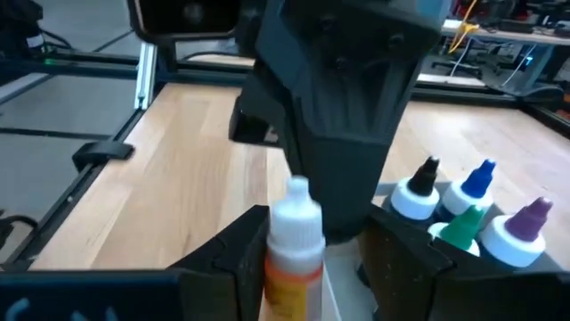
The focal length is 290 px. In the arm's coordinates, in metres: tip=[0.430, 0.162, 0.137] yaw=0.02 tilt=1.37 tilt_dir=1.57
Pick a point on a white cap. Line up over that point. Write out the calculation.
White cap: at (294, 241)
Going straight down, the gripper lands at: (314, 210)
Gap right in the image ~ -0.010 m
Gap up in the image ~ -0.026 m
Image right, in the arm's axes = (cos(yaw), sin(yaw)) = (cos(0.02), sin(0.02)) = (1.000, 0.020)
Image up, in the arm's axes = (-sin(yaw), cos(yaw)) = (-0.020, 1.000)
Move = gap right * image right + gap up * image up = -0.010 * (1.000, 0.020) + (-0.026) * (-0.020, 1.000) = (-0.009, -0.026) m
Target = tip + move = (0.430, 0.162) + (-0.009, -0.026) = (0.421, 0.136) m
Distance to move = sqrt((-0.009)**2 + (-0.026)**2) = 0.028 m
Lined up before moving (within 0.02 m)? 0.028 >= 0.02, so no
